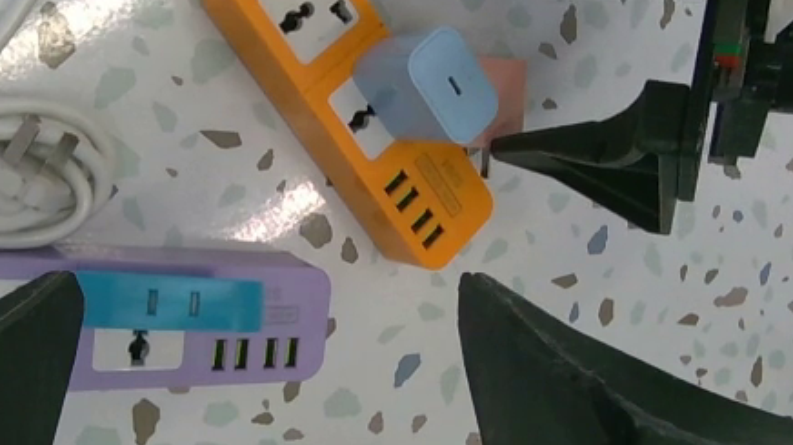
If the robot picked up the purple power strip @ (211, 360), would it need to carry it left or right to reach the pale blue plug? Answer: right
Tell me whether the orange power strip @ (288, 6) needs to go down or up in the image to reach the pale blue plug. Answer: down
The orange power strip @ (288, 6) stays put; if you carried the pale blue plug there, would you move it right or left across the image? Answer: left
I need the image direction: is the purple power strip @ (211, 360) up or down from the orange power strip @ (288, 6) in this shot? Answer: down
